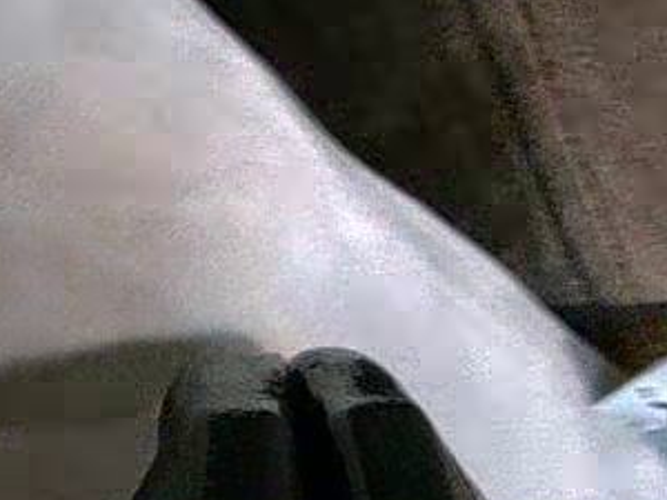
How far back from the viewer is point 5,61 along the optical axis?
0.314 ft

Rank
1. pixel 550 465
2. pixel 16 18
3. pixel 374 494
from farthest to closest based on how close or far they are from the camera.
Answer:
pixel 550 465 > pixel 16 18 > pixel 374 494

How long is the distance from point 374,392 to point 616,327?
0.414 ft

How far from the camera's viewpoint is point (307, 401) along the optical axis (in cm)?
8.8

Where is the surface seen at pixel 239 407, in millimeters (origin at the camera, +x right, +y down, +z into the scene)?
(-9, 14, 79)

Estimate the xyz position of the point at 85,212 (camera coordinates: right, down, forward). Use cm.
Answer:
(-2.9, -0.4, 10.2)

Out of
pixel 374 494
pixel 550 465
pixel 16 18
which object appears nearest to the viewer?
pixel 374 494

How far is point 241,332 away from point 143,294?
0.014 m

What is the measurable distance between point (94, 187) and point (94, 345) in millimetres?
19

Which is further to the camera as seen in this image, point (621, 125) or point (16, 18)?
point (621, 125)

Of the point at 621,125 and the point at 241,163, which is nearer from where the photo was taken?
the point at 241,163

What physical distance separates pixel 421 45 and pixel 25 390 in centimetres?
11.0

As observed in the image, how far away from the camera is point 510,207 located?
0.191m

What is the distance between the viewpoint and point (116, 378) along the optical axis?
0.351 ft

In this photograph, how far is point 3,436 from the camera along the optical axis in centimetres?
10.2

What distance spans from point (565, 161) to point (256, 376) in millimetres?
115

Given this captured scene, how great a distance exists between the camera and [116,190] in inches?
4.07

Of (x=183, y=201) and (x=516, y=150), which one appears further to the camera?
(x=516, y=150)

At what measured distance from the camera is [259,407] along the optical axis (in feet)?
0.261

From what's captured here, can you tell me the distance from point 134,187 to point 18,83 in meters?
0.017

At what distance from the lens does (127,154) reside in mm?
103

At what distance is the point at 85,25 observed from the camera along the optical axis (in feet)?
0.322

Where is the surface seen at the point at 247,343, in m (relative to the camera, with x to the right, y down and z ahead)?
(-0.011, 0.012, 0.113)
